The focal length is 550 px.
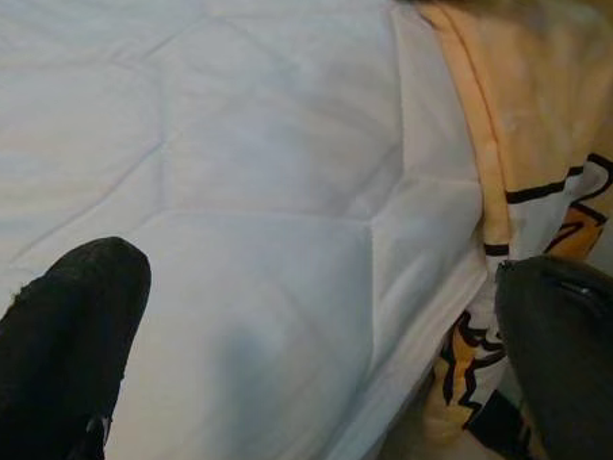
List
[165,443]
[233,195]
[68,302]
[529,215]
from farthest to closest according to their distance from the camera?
[529,215], [233,195], [165,443], [68,302]

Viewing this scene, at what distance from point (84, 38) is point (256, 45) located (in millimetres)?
86

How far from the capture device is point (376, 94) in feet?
0.848

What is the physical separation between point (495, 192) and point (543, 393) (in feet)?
0.649

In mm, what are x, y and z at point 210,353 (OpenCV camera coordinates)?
(-36, 47, 208)

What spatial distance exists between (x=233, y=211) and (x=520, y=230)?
0.147 m

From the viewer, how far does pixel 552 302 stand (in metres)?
0.086

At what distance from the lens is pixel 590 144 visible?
1.044ft

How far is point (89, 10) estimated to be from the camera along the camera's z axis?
27.4 cm

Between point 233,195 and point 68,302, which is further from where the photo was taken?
point 233,195

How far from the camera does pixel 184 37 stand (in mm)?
264

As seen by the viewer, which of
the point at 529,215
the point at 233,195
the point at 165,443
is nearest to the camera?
the point at 165,443

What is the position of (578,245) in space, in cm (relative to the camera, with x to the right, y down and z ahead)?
(21.5, 1.2, 44.9)

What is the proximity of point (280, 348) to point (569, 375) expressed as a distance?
14.8 centimetres

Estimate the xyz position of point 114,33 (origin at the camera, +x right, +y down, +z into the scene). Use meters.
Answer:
(-0.095, -0.097, 0.267)

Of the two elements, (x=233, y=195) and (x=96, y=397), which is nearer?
(x=96, y=397)

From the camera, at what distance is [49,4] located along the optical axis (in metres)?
0.277

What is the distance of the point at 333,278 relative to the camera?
23.3 cm

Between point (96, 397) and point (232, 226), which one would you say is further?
point (232, 226)

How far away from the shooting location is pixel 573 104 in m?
0.295

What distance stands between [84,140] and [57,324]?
18.9 centimetres

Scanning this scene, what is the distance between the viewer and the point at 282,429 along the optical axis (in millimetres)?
216

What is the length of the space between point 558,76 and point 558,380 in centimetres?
24.0
